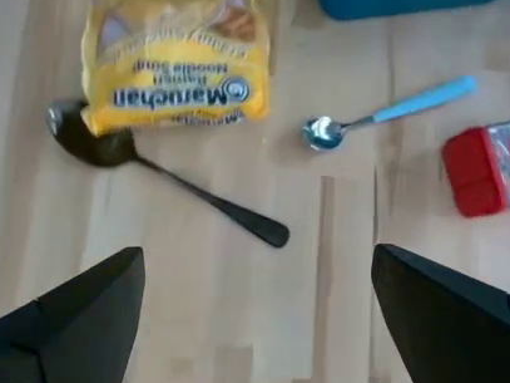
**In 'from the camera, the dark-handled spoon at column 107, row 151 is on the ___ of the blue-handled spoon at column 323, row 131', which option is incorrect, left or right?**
Right.

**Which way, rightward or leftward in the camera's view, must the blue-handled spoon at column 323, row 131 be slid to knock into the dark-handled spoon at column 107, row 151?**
Leftward.

